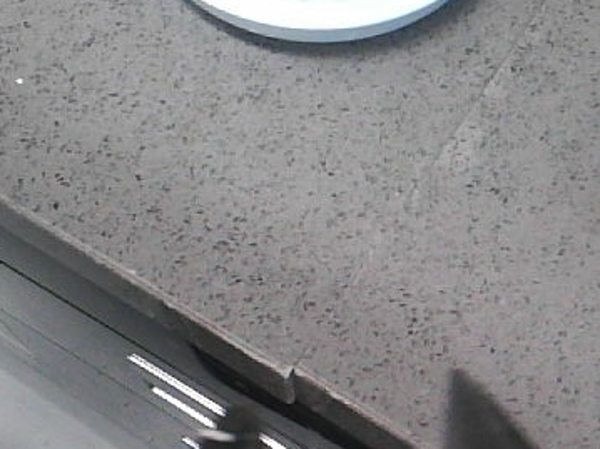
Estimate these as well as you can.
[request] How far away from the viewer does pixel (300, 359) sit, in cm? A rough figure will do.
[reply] 31 cm
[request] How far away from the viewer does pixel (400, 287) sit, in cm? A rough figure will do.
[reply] 33 cm
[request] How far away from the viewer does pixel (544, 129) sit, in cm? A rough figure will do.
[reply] 36 cm
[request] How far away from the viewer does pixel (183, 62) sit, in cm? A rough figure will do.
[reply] 38 cm
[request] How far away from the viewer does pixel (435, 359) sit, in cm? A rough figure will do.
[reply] 31 cm
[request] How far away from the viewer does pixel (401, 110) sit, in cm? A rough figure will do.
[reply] 37 cm
